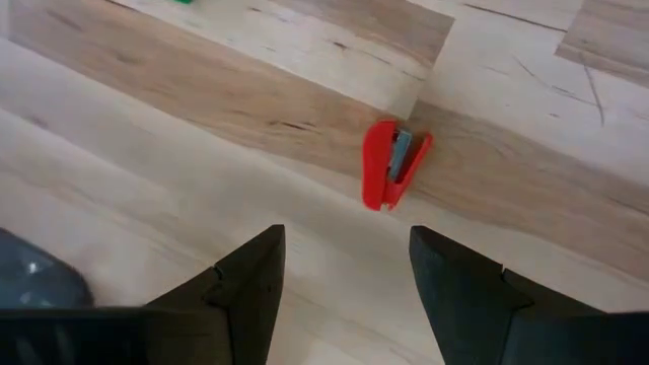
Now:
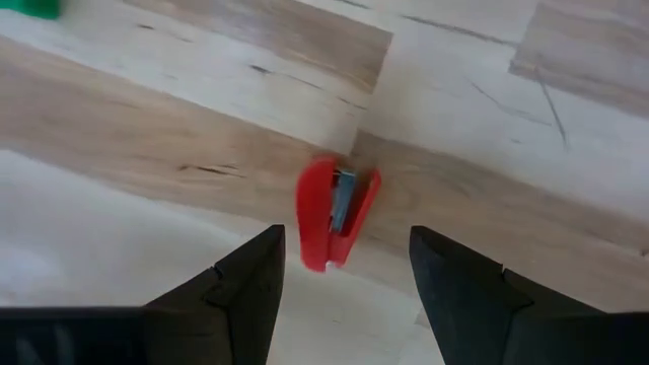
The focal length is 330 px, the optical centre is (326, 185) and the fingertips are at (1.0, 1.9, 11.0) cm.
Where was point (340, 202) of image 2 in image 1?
[397, 156]
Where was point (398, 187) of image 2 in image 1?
[446, 147]
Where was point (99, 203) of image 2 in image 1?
[205, 148]
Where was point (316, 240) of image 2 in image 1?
[375, 185]
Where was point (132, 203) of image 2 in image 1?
[229, 149]
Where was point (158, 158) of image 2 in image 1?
[253, 114]
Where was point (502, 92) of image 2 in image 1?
[546, 72]
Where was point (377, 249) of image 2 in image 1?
[424, 200]
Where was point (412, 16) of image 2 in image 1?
[473, 5]
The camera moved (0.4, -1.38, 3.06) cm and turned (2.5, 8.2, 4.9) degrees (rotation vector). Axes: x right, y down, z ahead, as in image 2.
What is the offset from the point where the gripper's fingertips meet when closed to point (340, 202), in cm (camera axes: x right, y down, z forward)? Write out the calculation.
In image 1: (397, 156)
Lens distortion: small
With the camera's turn undone = (397, 156) rotated by (-2.5, -8.2, -4.9) degrees = (347, 167)
Parallax in y = 167 − 202 = -35 px
Pixels from centre = 167 − 185 = -18 px
Depth = (focal length × move down − pixels from centre × move ahead) / parallax = (330 × (-1.38) − (-18) × 3.06) / (-35) = (-455.4 − (-55.08)) / (-35) = -400.32 / (-35) = 11.4 cm
Right of the camera = (x − centre x) × depth / focal length = (340 − 326) × 11.4 / 330 = 0.5 cm
Down from the camera = (y − centre y) × depth / focal length = (202 − 185) × 11.4 / 330 = 0.6 cm
Offset = (right, down, depth) − fingertips = (0.5, 0.6, 11.4) − (1.0, 1.9, 11.0) = (-0.5, -1.3, 0.4) cm
Between the fingers? maybe
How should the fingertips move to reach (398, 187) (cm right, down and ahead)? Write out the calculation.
In image 1: (446, 147)
Lens distortion: small
With the camera's turn undone = (446, 147) rotated by (-2.5, -8.2, -4.9) degrees = (392, 155)
Parallax in y = 155 − 187 = -32 px
Pixels from centre = 155 − 185 = -30 px
Depth = (focal length × move down − pixels from centre × move ahead) / parallax = (330 × (-1.38) − (-30) × 3.06) / (-32) = (-455.4 − (-91.8)) / (-32) = -363.6 / (-32) = 11.4 cm
Right of the camera = (x − centre x) × depth / focal length = (398 − 326) × 11.4 / 330 = 2.5 cm
Down from the camera = (y − centre y) × depth / focal length = (187 − 185) × 11.4 / 330 = 0.1 cm
Offset = (right, down, depth) − fingertips = (2.5, 0.1, 11.4) − (1.0, 1.9, 11.0) = (1.5, -1.8, 0.4) cm
Between the fingers? maybe
